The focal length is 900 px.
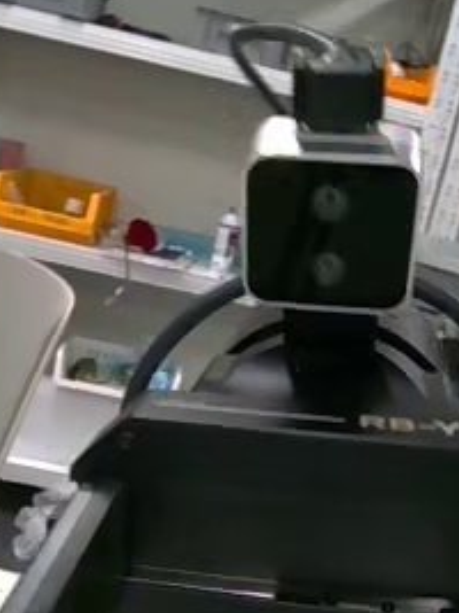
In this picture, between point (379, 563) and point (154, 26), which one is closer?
point (379, 563)

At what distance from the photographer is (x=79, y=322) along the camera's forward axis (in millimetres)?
2680

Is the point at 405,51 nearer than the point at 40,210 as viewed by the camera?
No

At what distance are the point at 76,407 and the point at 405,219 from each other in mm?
2488

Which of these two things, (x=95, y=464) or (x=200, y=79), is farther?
(x=200, y=79)

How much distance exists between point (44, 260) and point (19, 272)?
4.345 ft

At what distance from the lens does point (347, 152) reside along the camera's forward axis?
8.31 inches

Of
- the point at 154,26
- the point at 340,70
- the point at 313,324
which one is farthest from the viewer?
the point at 154,26

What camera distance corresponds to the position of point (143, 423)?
0.728 ft

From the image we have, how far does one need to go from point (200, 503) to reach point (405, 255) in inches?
3.14

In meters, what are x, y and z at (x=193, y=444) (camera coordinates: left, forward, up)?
(0.009, 0.222, -0.034)

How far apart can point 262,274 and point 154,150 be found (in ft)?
8.456

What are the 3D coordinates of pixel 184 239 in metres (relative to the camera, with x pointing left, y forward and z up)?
(0.132, 2.702, 0.194)

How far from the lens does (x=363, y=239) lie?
0.717 ft

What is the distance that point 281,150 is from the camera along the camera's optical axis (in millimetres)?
212

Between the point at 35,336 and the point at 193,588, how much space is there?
92.0 cm

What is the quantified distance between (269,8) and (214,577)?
8.686 ft

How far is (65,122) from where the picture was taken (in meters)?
2.744

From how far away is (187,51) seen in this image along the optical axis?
2.309 m

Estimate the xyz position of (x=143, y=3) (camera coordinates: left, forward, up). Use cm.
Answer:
(25.0, 269.8, 88.2)

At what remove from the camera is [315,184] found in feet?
0.699

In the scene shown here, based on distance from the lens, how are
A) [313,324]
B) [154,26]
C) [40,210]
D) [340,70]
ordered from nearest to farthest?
[340,70], [313,324], [40,210], [154,26]

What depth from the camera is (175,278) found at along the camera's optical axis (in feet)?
8.059
